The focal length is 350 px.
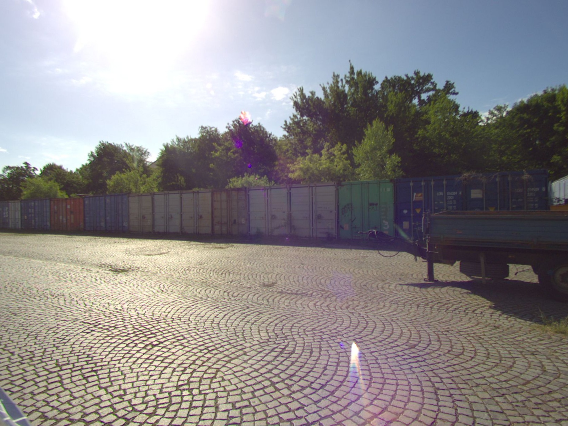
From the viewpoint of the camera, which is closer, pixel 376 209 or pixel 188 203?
pixel 376 209

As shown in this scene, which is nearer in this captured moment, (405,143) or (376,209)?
(376,209)

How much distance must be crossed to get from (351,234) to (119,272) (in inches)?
368

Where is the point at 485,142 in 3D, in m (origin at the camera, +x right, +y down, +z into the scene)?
(19.54, -6.62, 35.08)

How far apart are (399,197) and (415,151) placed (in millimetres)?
26451

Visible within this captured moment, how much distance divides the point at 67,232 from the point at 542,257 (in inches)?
1128

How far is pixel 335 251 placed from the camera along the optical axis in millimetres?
12183

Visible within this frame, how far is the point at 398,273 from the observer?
27.0 ft

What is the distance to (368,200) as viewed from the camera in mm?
14862

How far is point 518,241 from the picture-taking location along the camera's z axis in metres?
5.91

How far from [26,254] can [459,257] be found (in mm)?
15214

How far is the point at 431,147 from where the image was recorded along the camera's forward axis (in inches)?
1343

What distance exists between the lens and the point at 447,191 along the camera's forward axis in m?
13.4

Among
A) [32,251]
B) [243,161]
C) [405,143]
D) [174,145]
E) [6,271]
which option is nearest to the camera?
[6,271]

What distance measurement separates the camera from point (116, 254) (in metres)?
12.8

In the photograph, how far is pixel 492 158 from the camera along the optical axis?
37669mm

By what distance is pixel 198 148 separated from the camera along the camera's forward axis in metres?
48.4

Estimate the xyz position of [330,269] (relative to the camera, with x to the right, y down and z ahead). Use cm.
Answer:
(115, 137, 884)

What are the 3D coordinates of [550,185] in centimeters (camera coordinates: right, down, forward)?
(867, -87, 1185)

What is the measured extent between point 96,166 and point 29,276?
54.3 meters

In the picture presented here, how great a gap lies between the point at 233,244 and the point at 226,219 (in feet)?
11.3

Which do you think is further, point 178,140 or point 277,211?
point 178,140

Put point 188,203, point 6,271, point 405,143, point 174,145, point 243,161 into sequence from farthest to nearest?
1. point 174,145
2. point 243,161
3. point 405,143
4. point 188,203
5. point 6,271
